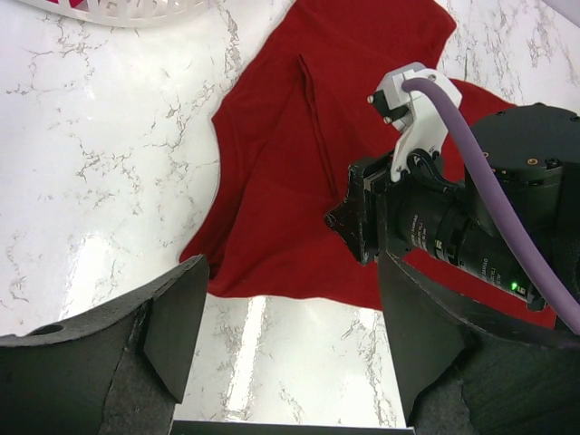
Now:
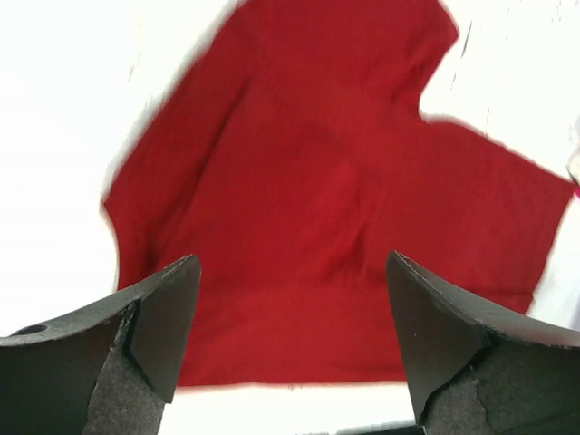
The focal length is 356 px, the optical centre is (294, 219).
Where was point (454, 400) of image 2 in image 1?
on the gripper
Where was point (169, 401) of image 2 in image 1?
on the gripper
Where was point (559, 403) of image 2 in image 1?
on the gripper
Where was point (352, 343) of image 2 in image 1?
hidden
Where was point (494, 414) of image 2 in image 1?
on the gripper
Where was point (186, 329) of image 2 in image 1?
on the gripper
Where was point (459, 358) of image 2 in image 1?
on the gripper
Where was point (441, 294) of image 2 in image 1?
on the gripper
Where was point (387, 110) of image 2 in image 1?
hidden
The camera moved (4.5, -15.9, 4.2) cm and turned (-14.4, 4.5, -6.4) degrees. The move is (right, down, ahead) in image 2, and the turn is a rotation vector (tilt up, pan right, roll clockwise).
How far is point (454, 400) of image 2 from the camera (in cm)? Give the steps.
Match in image 1: it moves with the camera, so can't triangulate
Estimated depth ~ 8.6 cm
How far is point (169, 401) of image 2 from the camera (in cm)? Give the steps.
Match in image 1: it moves with the camera, so can't triangulate
Estimated depth ~ 11.3 cm
